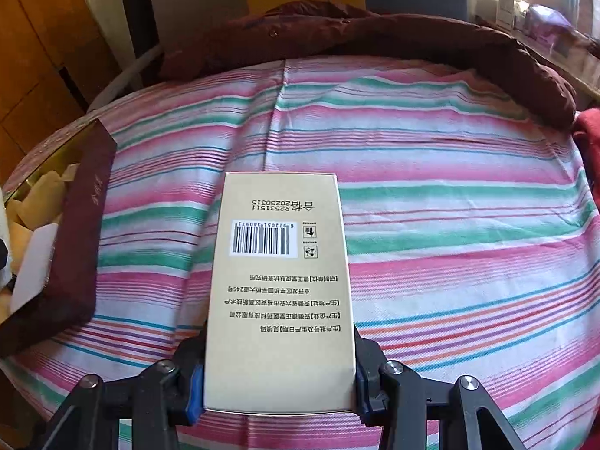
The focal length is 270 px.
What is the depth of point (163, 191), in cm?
22.8
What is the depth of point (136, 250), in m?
0.199
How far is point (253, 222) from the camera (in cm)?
10.1
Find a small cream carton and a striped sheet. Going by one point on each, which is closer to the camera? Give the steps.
Small cream carton: pixel (280, 324), depth ≈ 8.3 cm
Striped sheet: pixel (478, 251), depth ≈ 14.8 cm
Comparison: 8.3 < 14.8
Answer: small cream carton
